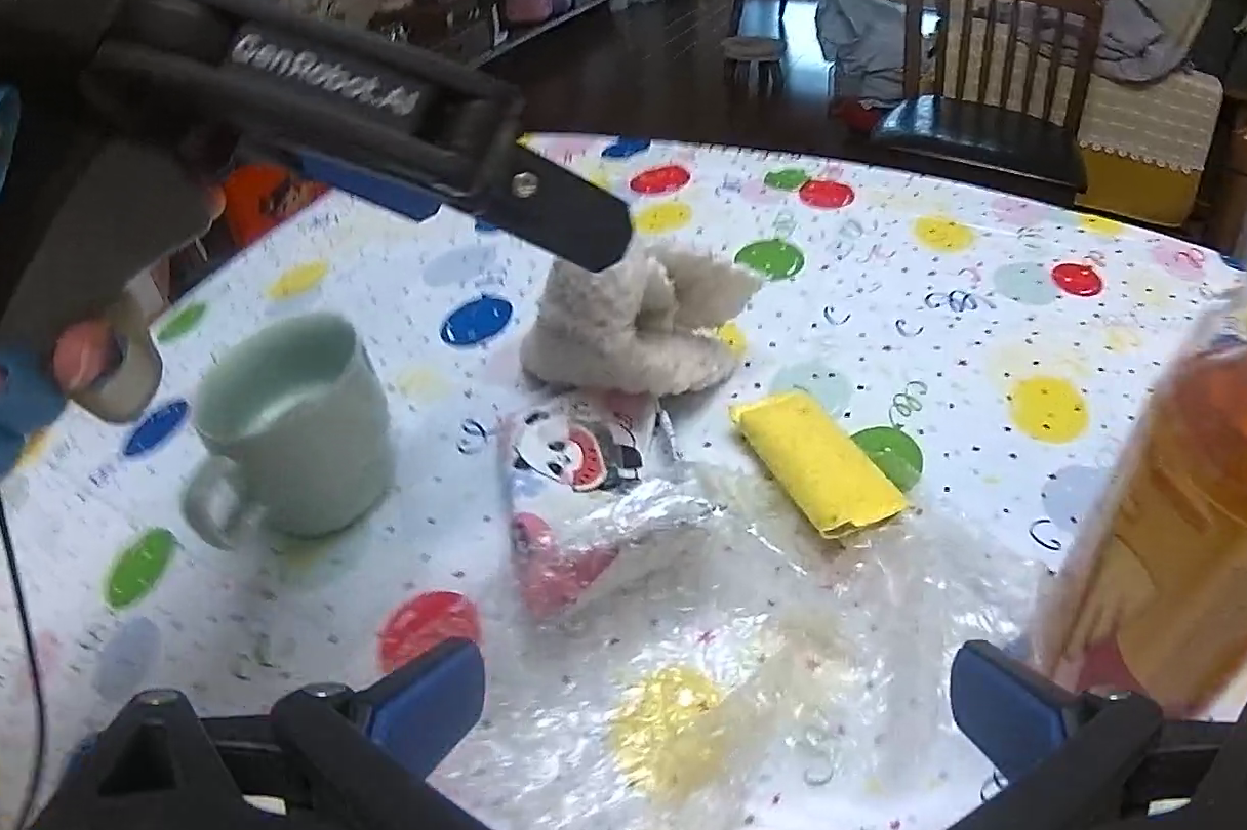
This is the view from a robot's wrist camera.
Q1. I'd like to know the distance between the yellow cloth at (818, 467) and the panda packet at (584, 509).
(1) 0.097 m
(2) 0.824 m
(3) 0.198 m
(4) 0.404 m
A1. (1)

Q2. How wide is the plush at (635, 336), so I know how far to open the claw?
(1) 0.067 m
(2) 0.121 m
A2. (1)

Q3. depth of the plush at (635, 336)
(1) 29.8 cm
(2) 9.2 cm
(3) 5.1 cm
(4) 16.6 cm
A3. (1)

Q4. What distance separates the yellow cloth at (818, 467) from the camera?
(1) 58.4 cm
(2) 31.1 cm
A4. (2)

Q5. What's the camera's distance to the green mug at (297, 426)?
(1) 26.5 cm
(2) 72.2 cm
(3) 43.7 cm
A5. (1)

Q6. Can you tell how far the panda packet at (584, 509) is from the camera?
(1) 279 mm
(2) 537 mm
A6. (1)

